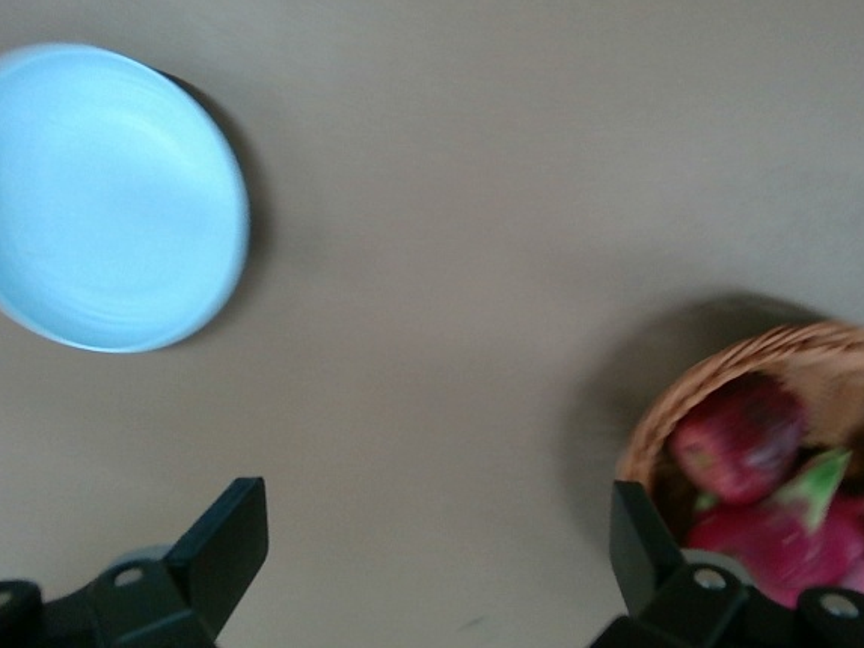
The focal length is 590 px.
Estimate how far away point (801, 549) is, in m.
0.349
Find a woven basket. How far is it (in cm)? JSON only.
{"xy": [840, 365], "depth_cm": 39.2}
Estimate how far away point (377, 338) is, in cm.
42.2
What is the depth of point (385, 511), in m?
0.455
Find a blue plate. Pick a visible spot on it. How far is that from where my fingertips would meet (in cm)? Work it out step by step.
Where the fingertips would meet: at (438, 513), depth ~ 16.4 cm
Blue plate: at (119, 214), depth ~ 39.8 cm
Forward = object depth - fingertip depth = 39.8 - 16.4 = 23.4 cm
Right of the fingertips ~ -23.3 cm
Down from the fingertips ~ -11.6 cm
Straight-line distance = sqrt(forward**2 + right**2 + down**2) = sqrt(23.4**2 + (-23.3)**2 + (-11.6)**2) = 35.0 cm
